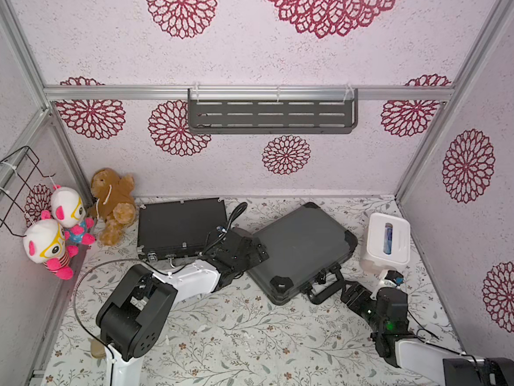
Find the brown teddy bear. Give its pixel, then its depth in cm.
(115, 207), 100.4 cm
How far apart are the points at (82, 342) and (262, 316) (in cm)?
49.9
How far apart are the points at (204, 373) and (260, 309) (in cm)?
23.7
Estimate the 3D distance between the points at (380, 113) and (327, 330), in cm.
68.2
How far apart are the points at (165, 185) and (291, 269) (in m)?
0.592
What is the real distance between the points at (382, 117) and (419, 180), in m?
0.299
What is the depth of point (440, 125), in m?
1.015
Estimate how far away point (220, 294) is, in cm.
98.7
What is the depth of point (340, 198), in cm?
125.6
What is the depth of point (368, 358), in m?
0.864
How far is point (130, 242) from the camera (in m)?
1.112
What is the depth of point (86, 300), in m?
0.974
